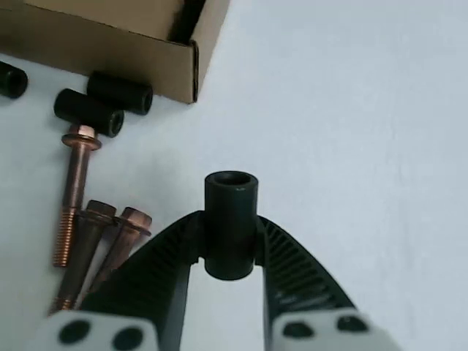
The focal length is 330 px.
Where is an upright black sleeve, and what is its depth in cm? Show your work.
Pixel: (232, 220)
Edges: (229, 280), (232, 171)
Span in the image = sqrt((232 - 229)^2 + (280 - 171)^2) = 109 px
Real span: about 4.4 cm
Depth = focal length * real span / span in the image = 330 * 4.4 / 109 = 13.3 cm
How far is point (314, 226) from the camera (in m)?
0.194
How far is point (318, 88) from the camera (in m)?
0.231
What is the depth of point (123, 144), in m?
0.197
